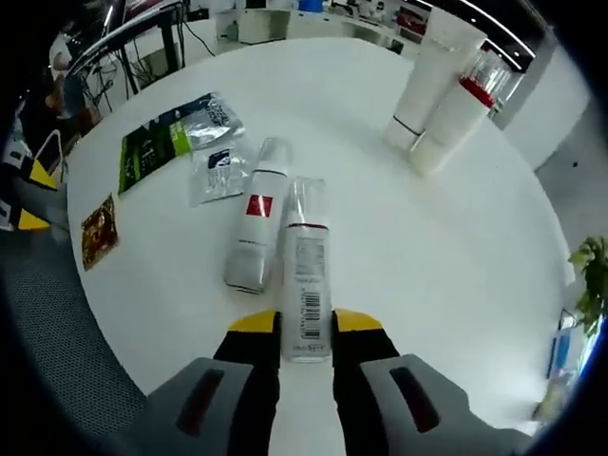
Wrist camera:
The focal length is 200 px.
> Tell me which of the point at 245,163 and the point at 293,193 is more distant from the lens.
the point at 245,163
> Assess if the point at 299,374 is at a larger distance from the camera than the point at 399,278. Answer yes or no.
no
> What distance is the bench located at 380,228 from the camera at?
0.171 m
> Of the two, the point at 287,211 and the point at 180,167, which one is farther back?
the point at 180,167
